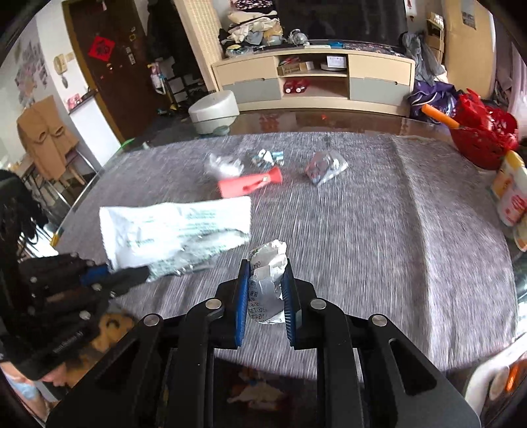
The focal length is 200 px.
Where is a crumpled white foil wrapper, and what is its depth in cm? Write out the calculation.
Position in the image: (267, 280)
Edge pixels: (248, 281), (280, 281)
Size in the image = 280 − 248 = 32 px
Physical size ≈ 1.6 cm
Depth = focal length × physical size ÷ size in the image = 200 × 1.6 ÷ 32 = 10.0 cm
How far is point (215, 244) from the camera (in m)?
0.172
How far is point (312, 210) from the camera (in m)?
0.259
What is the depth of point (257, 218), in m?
0.269
